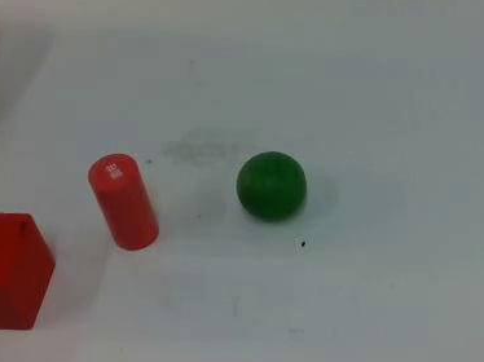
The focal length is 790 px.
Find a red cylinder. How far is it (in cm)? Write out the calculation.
Location: (115, 182)
Edge pixels: (103, 211), (146, 192)
Span in the image = √((146 - 103)² + (211 - 192)²) = 47 px
Real span ≈ 2.7 cm
Depth = focal length × real span / span in the image = 790 × 2.7 / 47 = 45.4 cm
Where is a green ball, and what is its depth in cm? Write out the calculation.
Location: (271, 184)
Edge pixels: (237, 186), (306, 186)
Span in the image = 306 - 237 = 69 px
Real span ≈ 4.3 cm
Depth = focal length × real span / span in the image = 790 × 4.3 / 69 = 49.2 cm
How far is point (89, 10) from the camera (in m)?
0.663
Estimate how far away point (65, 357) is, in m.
0.449
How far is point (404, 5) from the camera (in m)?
0.652
